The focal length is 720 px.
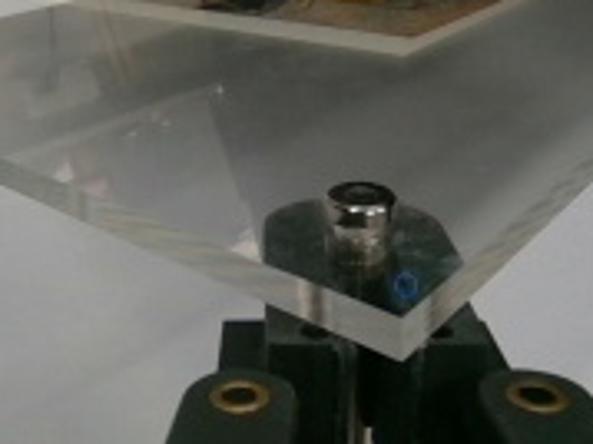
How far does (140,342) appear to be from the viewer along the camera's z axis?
6.45 inches

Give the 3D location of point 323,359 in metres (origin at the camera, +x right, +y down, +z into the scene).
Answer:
(0.003, 0.016, 0.084)

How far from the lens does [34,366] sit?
0.498 feet

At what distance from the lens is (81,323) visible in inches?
6.46

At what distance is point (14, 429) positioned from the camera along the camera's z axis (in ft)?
0.459

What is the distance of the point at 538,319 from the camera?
0.204m

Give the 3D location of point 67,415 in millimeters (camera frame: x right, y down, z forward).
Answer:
(-47, 40, 145)

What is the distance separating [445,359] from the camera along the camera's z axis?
8.2cm

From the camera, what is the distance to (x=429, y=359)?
0.269ft

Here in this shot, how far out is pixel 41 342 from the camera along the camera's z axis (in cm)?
15.7

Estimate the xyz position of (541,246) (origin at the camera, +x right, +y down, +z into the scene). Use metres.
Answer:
(0.078, 0.008, 0.232)

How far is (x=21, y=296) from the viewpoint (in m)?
0.165
